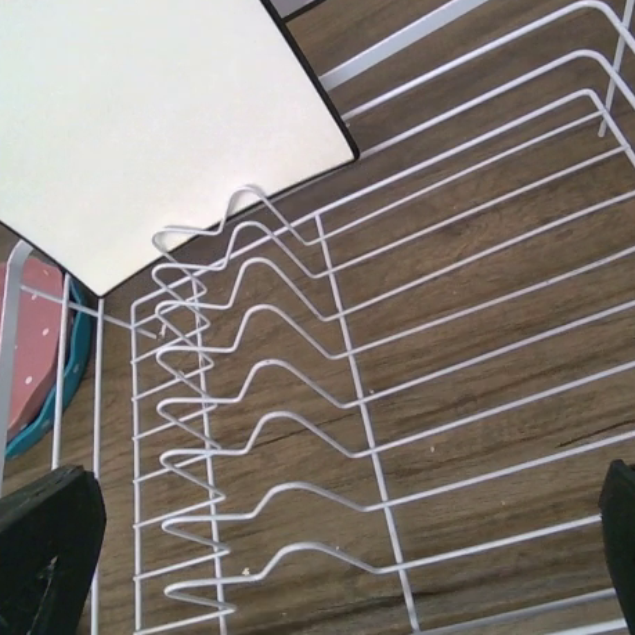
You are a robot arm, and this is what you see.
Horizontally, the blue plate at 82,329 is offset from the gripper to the left.
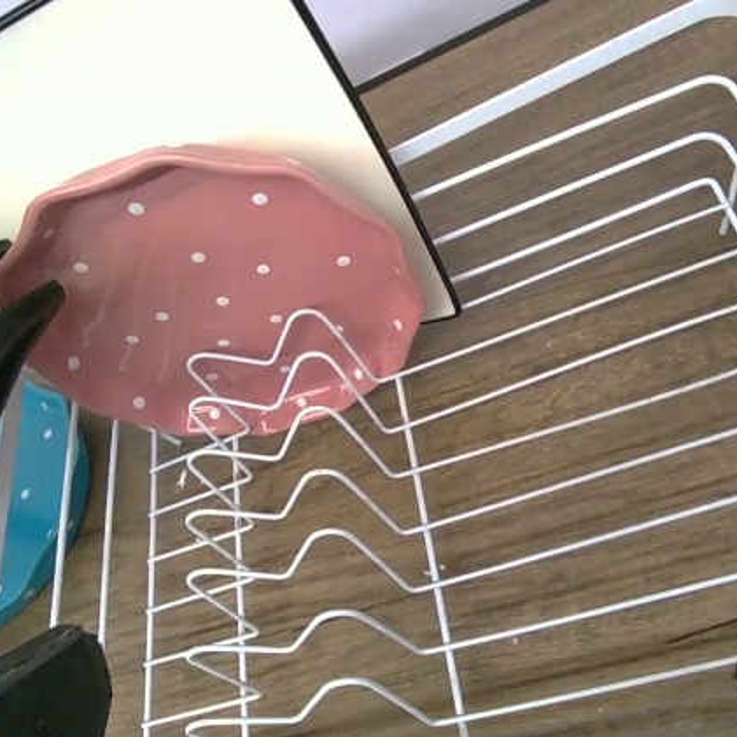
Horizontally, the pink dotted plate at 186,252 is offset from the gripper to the left.
